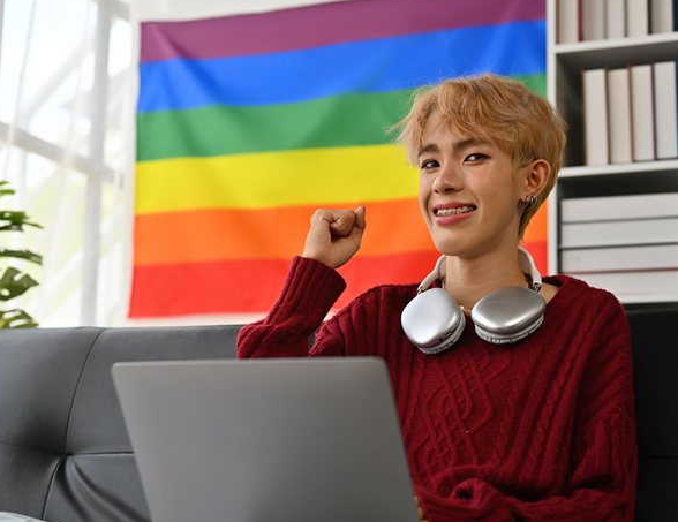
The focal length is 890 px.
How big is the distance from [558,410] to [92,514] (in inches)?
32.5

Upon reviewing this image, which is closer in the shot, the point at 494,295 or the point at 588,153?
the point at 494,295

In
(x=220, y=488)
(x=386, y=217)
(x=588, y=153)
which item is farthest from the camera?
(x=386, y=217)

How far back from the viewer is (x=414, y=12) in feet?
9.13

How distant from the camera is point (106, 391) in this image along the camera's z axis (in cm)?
166

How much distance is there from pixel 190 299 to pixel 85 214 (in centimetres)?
44

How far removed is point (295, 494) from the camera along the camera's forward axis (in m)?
0.90

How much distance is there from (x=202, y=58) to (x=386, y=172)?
77cm

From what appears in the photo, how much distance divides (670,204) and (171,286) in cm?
156

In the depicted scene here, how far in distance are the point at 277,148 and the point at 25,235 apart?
814 mm

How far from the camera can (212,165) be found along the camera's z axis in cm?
291

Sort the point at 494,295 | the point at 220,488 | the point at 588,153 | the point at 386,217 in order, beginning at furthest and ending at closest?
the point at 386,217, the point at 588,153, the point at 494,295, the point at 220,488

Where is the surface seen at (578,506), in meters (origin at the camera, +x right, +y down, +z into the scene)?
(0.30, 0.31, 1.12)

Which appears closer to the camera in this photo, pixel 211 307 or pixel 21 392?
pixel 21 392

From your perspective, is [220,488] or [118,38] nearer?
[220,488]

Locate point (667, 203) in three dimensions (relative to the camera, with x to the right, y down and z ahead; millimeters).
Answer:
(763, -134, 2073)

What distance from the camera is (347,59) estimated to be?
9.28ft

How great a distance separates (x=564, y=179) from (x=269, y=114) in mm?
1078

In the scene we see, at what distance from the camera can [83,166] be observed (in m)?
2.90

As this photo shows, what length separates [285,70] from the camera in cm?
291

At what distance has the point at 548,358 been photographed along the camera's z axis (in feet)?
4.31

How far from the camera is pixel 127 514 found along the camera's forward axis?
5.05 ft

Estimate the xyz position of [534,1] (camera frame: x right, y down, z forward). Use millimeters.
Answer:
(577, -766, 2628)
